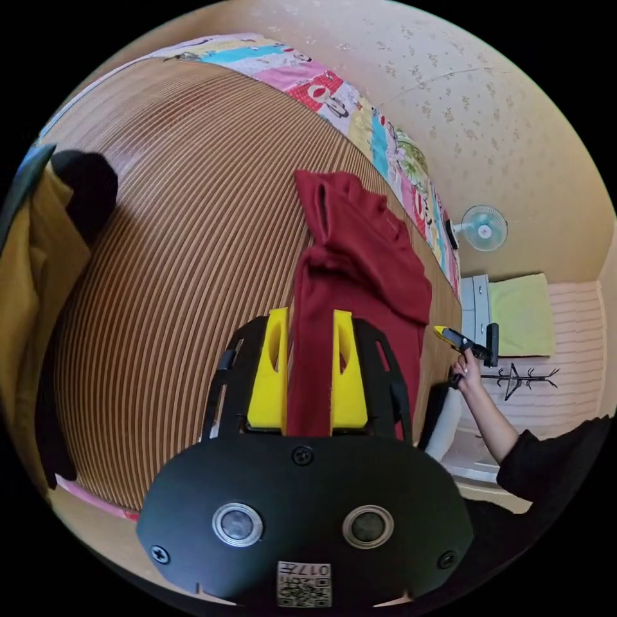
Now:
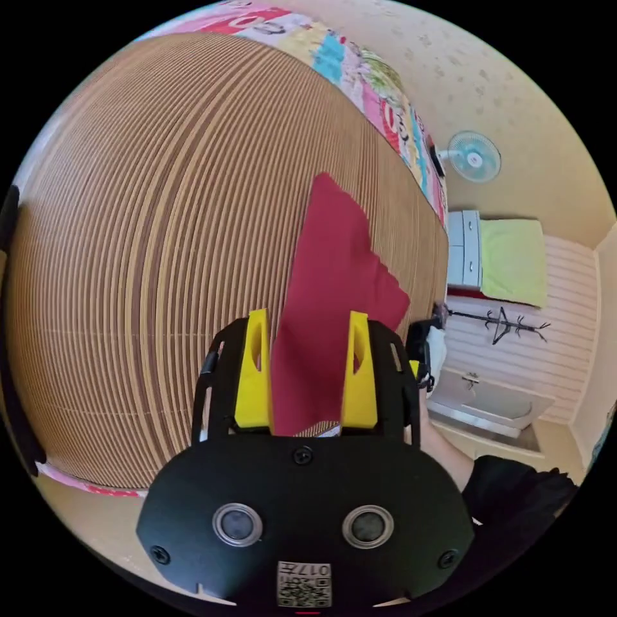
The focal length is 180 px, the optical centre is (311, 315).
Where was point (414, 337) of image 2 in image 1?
[435, 395]
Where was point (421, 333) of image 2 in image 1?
[440, 392]
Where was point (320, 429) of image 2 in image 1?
hidden
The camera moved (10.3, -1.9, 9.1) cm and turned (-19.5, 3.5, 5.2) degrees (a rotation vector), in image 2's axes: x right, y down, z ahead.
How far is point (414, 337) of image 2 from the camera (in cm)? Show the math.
Match in image 1: (435, 395)
Lens distortion: too large to triangulate
Depth ≈ 55.2 cm
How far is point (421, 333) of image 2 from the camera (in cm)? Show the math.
Match in image 1: (440, 392)
Lens distortion: too large to triangulate
Depth ≈ 54.2 cm
